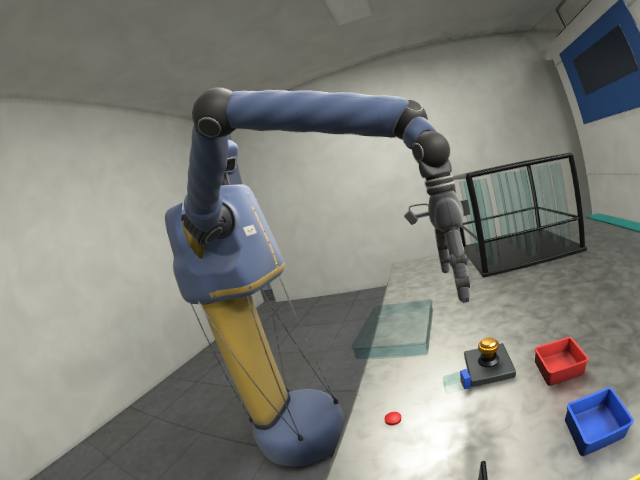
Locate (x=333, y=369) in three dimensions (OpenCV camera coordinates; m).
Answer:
(0.110, 1.056, 2.130)

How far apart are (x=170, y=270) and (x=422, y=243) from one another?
3.174 metres

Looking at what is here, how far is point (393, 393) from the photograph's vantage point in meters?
0.639

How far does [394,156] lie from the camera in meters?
3.459

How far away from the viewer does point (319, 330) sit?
9.738 feet

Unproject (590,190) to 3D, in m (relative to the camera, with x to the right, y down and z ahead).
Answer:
(3.340, -0.611, 2.294)

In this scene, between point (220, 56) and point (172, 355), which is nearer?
point (220, 56)

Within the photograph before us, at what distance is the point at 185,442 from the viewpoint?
1455 millimetres

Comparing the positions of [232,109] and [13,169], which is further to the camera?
[13,169]

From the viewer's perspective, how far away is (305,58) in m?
2.909

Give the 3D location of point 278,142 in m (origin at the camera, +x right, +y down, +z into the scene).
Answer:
(-0.605, -1.422, 3.909)

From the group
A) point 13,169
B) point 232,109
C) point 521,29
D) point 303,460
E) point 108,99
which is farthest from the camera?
point 521,29

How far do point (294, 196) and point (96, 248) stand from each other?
2688 millimetres

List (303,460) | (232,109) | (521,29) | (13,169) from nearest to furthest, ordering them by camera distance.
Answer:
(232,109) < (303,460) < (13,169) < (521,29)

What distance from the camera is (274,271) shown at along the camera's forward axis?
1.275m

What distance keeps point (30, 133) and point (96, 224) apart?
1157 mm

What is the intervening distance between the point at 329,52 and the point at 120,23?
2.357 meters

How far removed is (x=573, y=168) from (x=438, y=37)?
9.730ft

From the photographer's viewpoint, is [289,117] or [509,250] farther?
[509,250]

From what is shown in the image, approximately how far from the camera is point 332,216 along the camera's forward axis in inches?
152.71

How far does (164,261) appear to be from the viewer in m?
2.895

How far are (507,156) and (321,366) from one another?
332.2 cm

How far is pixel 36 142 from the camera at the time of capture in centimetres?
150.3
